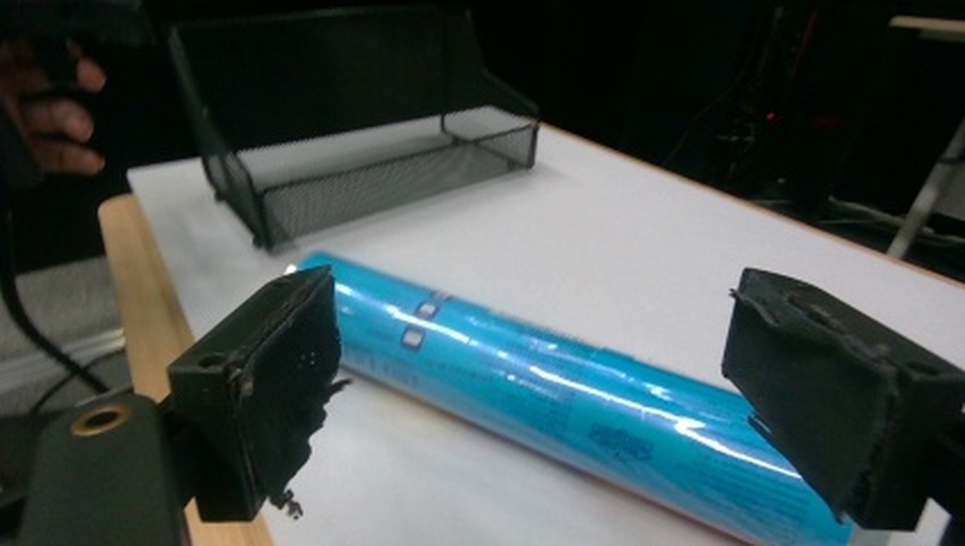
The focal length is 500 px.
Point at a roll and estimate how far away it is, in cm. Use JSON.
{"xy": [547, 394], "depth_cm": 22.6}
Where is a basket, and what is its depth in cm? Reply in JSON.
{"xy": [367, 149], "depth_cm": 62.3}
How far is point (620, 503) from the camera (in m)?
0.23
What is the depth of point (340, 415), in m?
0.27
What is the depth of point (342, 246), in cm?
42.4
